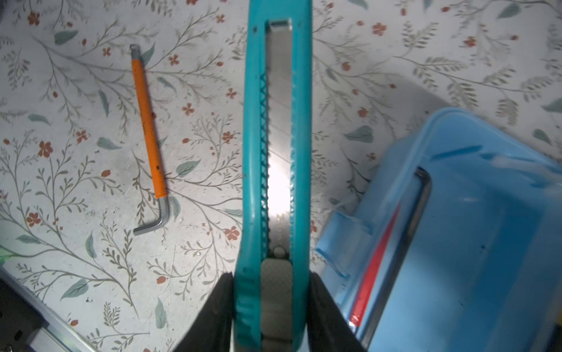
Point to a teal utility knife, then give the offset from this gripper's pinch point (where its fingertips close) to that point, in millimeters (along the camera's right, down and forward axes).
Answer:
(277, 137), offset (3, -63, -15)

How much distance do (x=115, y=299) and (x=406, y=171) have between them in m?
0.315

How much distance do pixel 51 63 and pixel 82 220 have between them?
19.1 cm

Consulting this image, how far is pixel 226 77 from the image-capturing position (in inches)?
9.41

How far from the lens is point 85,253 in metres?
0.224

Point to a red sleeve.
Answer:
[371, 275]

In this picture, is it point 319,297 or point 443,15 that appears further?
point 443,15

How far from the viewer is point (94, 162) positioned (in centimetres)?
23.4

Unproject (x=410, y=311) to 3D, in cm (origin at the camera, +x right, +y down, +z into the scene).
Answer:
(14.7, 13.7, 20.7)

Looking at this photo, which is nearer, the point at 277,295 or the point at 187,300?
the point at 277,295

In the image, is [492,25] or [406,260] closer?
[406,260]

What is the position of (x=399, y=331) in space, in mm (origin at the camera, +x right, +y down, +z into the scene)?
(135, 156, 205)

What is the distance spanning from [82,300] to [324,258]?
0.270 m

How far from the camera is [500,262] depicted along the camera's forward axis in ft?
0.655

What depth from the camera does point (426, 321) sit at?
0.675 ft

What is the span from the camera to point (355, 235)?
0.165 meters

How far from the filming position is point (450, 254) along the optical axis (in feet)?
0.692

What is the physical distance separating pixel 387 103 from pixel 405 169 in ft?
0.364

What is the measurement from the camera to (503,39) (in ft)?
0.764
